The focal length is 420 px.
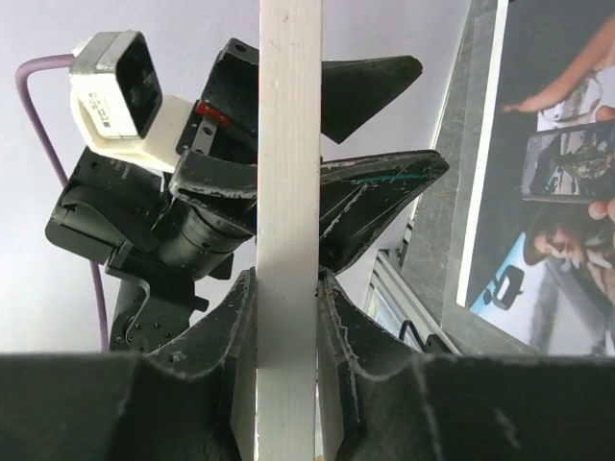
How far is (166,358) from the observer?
0.234 feet

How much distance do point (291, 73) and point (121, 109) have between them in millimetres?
112

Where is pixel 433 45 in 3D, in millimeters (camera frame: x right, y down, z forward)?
(189, -277, 627)

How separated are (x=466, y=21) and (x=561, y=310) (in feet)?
1.242

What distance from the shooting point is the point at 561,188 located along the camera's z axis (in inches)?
16.01

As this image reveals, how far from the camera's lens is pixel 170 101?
0.239 m

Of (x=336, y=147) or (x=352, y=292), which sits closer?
(x=336, y=147)

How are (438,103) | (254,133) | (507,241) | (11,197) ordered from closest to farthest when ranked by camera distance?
(254,133) < (507,241) < (11,197) < (438,103)

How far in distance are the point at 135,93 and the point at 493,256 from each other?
1.416ft

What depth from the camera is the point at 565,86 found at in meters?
0.404

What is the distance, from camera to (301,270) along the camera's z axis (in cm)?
12.7

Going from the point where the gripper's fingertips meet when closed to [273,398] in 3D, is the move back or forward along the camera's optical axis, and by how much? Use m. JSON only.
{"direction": "back", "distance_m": 0.025}

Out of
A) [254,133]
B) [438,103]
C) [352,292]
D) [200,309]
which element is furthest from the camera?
[352,292]

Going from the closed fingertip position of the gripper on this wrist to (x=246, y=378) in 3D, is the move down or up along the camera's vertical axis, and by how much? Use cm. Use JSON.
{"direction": "down", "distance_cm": 1.8}

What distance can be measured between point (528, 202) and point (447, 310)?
0.203 metres

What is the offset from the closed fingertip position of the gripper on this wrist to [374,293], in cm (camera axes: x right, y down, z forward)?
(13.4, 10.4, 65.4)

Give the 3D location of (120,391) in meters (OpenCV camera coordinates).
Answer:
(-0.017, 0.014, 0.037)

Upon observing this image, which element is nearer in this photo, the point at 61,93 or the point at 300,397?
the point at 300,397

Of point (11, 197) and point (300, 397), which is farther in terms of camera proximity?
point (11, 197)

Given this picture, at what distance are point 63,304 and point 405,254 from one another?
57.9cm

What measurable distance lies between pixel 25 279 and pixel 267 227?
0.684 m

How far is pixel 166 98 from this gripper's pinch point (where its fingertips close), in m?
0.151

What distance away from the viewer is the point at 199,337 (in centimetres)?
8.5

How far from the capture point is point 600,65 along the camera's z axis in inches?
14.59

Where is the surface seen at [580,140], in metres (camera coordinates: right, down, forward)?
(0.251, -0.083, 0.388)

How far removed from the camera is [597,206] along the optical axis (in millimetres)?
372

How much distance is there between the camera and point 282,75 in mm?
128
